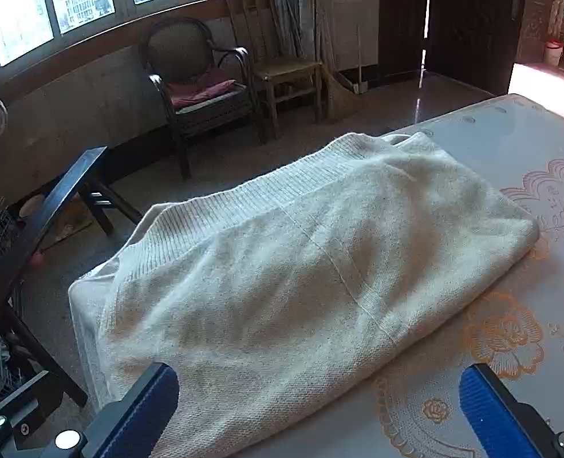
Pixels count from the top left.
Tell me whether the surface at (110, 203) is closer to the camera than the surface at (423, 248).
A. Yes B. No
B. No
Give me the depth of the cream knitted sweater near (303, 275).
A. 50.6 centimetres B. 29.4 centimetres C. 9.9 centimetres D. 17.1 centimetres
B. 29.4 centimetres
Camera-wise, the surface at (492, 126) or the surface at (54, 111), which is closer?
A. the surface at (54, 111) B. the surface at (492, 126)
B. the surface at (492, 126)
